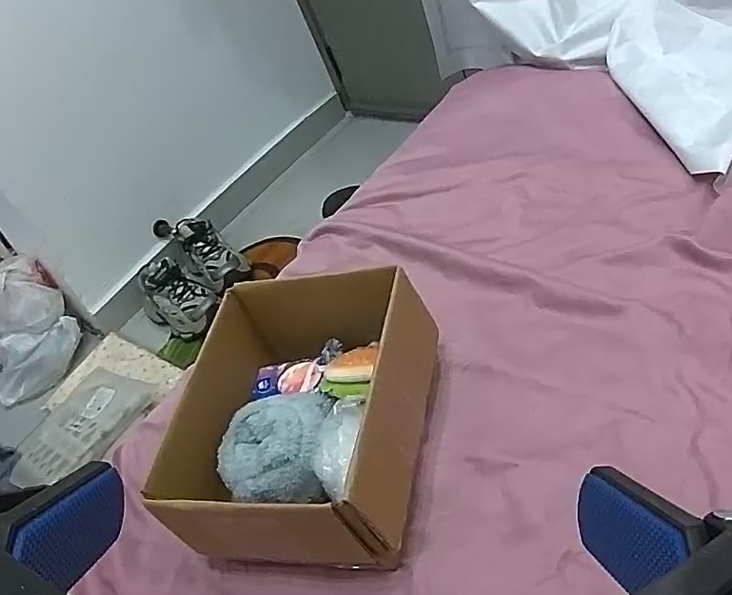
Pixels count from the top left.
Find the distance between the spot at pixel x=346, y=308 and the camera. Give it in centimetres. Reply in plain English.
55.4 centimeters.
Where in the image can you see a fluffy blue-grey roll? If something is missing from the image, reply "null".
x=269, y=450
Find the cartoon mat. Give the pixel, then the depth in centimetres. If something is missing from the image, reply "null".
null
